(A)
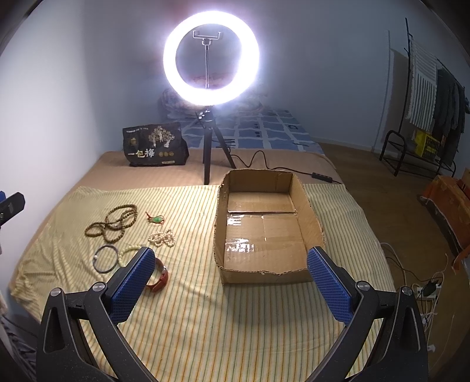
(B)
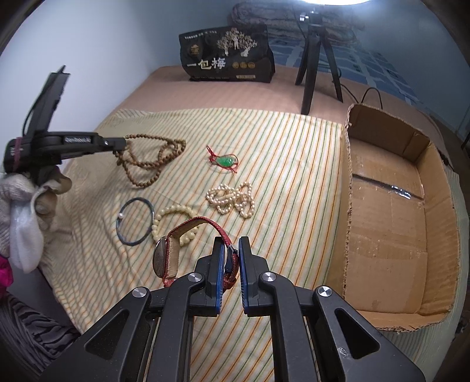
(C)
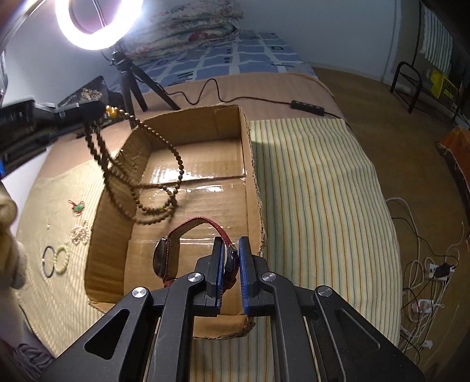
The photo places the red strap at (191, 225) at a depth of 13.3 centimeters.
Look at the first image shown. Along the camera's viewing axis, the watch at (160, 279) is 25.4 centimeters out.
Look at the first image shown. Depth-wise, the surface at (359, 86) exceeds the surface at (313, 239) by 91.9 centimeters.
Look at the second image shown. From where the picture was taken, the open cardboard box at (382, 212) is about 16.1 centimeters away.
